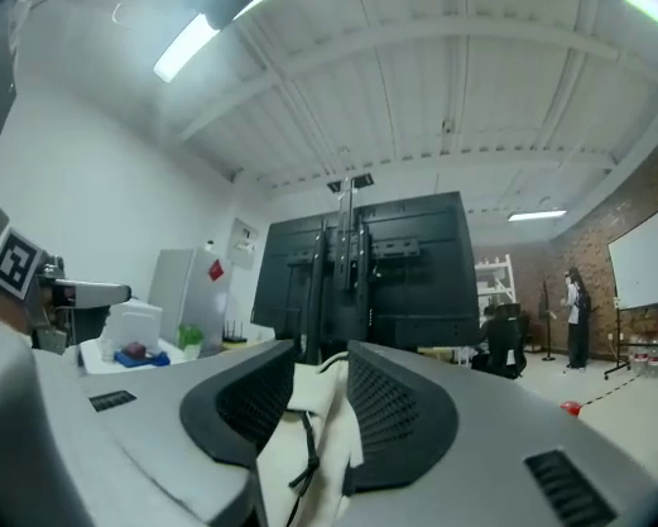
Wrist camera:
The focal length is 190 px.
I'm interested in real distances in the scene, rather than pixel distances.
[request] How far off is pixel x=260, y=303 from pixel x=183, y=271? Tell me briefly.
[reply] I get 2.6ft.
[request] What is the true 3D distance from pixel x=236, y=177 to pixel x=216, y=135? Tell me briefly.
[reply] 2.2ft or so.
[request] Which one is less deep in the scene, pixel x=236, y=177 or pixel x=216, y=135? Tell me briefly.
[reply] Looks like pixel x=216, y=135.
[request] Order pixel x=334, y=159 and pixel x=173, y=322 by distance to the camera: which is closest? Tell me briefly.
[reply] Pretty sure it's pixel x=173, y=322.
